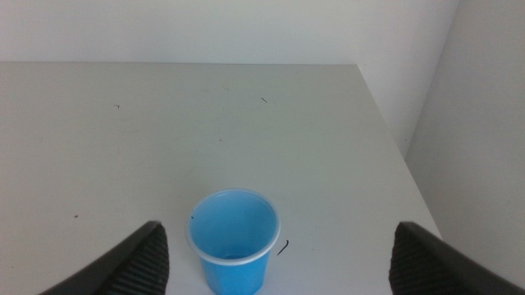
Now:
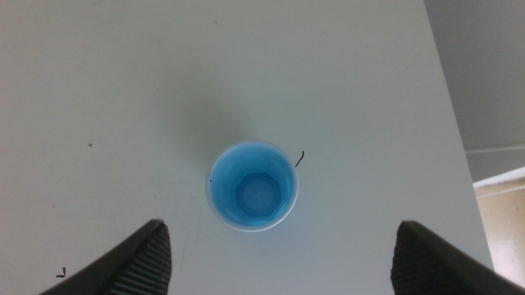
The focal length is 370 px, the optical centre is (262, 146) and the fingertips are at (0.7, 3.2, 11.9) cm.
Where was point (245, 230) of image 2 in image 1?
[226, 263]
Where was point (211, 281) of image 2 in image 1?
out of view
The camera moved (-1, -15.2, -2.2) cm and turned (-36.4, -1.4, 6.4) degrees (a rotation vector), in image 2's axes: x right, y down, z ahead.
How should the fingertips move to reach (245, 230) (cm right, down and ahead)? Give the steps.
Same point in image 1: (226, 263)
Lens distortion: small
Corrected for the turn = (226, 263) rotated by (36.4, 1.4, -6.4) degrees = (235, 23)
Shift in y = 23 - 230 = -207 px
Pixels from centre = 23 - 146 = -123 px
Depth = (focal length * move down - pixels from centre * move ahead) / shift = (370 * (-15.2) - (-123) * (-2.2)) / (-207) = (-5624 - 270.6) / (-207) = -5894.6 / (-207) = 28.5 cm
Right of the camera = (x - centre x) * depth / focal length = (245 - 262) * 28.5 / 370 = -1.3 cm
Down from the camera = (y - centre y) * depth / focal length = (230 - 146) * 28.5 / 370 = 6.5 cm
Offset = (right, down, depth) - fingertips = (-1.3, 6.5, 28.5) - (0.7, 3.2, 11.9) = (-2.0, 3.3, 16.6) cm
Between the fingers? no
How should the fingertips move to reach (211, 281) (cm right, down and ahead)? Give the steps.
Same point in image 1: out of view, so can't triangulate
Depth by eye ≈ 35.0 cm
Right of the camera = (x - centre x) * depth / focal length = (211 - 262) * 35.0 / 370 = -4.8 cm
Down from the camera = (y - centre y) * depth / focal length = (281 - 146) * 35.0 / 370 = 12.8 cm
Offset = (right, down, depth) - fingertips = (-4.8, 12.8, 35.0) - (0.7, 3.2, 11.9) = (-5.5, 9.6, 23.1) cm
Between the fingers? no
